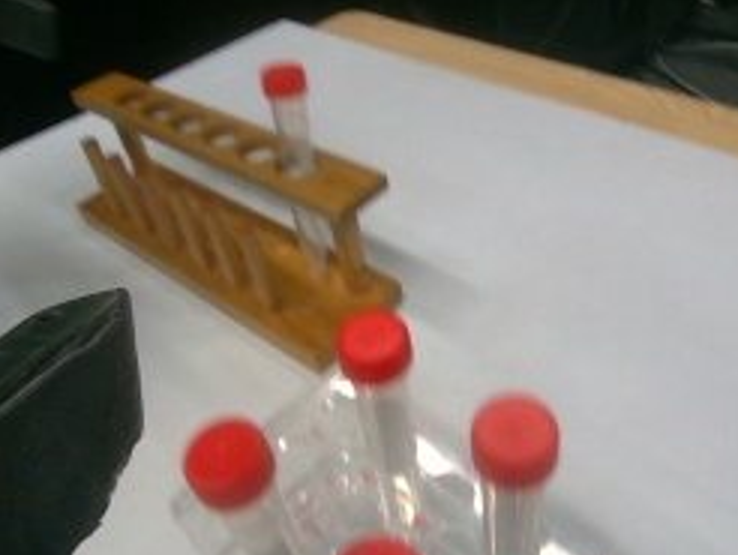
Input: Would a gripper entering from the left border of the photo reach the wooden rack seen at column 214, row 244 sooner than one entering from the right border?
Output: Yes.
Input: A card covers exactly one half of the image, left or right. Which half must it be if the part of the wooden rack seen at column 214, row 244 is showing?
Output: Right.
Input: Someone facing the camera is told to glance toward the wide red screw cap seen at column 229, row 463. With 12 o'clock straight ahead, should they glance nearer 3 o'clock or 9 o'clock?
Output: 3 o'clock.
